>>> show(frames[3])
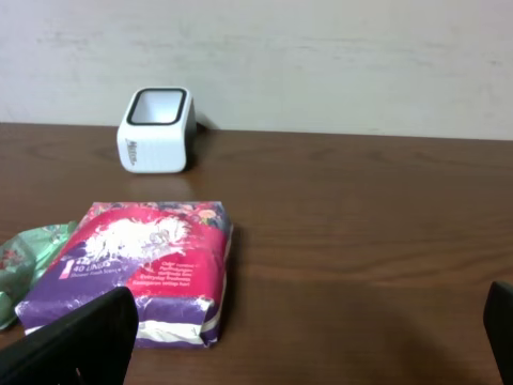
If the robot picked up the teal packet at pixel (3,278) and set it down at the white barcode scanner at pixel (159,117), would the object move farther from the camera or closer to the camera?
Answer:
farther
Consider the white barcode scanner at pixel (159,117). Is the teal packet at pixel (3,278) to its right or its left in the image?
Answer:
left
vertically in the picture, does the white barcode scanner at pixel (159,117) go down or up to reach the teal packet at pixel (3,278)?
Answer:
down
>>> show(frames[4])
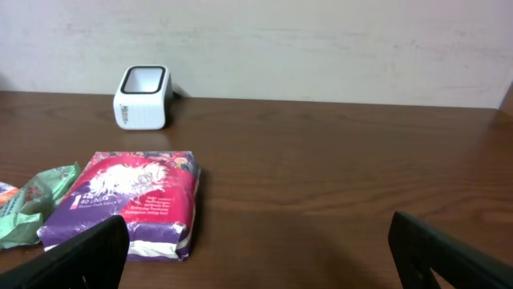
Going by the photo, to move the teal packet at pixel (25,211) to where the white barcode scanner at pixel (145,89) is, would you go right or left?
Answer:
right
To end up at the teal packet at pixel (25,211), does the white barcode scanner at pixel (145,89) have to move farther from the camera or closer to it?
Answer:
closer
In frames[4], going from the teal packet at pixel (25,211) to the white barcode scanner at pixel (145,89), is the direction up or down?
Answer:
up
